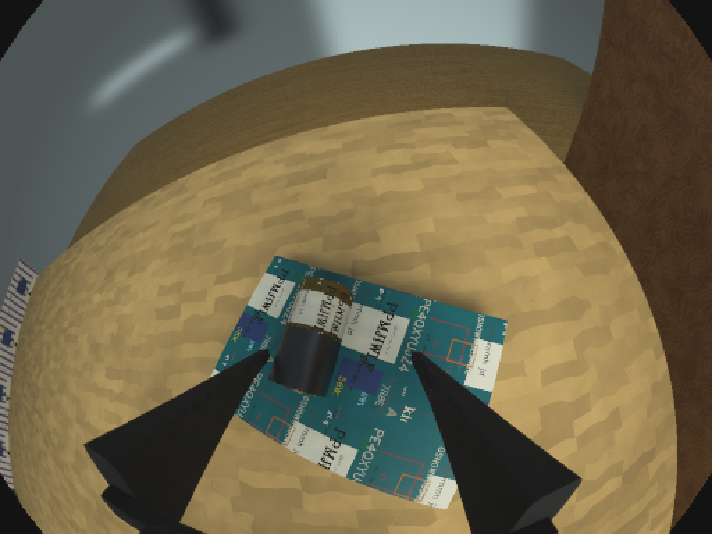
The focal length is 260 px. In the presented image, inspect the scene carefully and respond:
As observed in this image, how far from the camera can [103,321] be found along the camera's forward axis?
0.243m

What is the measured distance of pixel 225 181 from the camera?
0.329 metres

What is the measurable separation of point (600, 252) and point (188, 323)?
1.368 ft

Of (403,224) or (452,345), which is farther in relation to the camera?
(403,224)

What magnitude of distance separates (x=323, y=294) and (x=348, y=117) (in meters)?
1.890

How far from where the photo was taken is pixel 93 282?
11.75 inches

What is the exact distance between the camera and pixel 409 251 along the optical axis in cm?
21.1

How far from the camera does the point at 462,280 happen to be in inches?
7.42

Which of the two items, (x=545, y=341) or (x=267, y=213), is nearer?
(x=545, y=341)

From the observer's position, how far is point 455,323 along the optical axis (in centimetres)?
14.4

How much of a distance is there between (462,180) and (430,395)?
0.225 metres

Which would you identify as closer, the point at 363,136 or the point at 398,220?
the point at 398,220

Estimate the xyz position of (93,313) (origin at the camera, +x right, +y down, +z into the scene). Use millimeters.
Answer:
(-433, 77, 258)

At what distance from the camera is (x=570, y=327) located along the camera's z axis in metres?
0.148

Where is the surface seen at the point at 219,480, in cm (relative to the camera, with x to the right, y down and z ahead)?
(-11.0, 17.1, 13.3)

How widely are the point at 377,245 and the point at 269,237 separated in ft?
0.368

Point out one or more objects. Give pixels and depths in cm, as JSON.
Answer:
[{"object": "book", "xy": [369, 381], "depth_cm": 13.6}, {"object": "battery", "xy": [312, 337], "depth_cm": 12.3}]

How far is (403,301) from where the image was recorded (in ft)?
0.519
